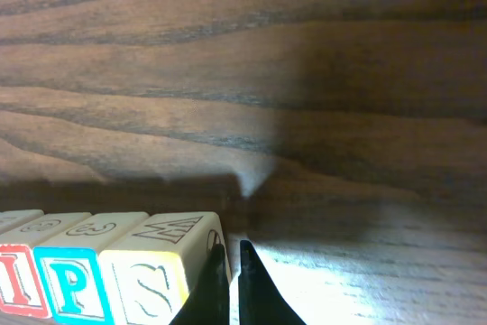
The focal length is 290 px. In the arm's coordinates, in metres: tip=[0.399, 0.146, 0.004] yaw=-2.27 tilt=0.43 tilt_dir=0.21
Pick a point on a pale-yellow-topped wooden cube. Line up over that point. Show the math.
Pale-yellow-topped wooden cube: at (151, 262)
Going straight down, the gripper lands at: (236, 249)
Error right in the picture ≈ -0.015 m
Error up in the picture ≈ 0.008 m (as if seen from straight overhead; perspective puts the point's pixel below the landing spot)
Picture right, in the arm's axes = (cos(yaw), sin(yaw)) = (cos(-2.27), sin(-2.27)) = (-0.644, -0.765)
Picture up, in the arm's axes = (-sin(yaw), cos(yaw)) = (0.765, -0.644)
Move = error right × picture right + error up × picture up = -0.015 × (-0.644, -0.765) + 0.008 × (0.765, -0.644) = (0.016, 0.006) m
Target = tip + move = (0.399, 0.146) + (0.016, 0.006) = (0.415, 0.152) m
Distance to move = √(0.016² + 0.006²) = 0.017 m
Lined up to begin with (within 0.02 m)? 0.017 < 0.02, so yes
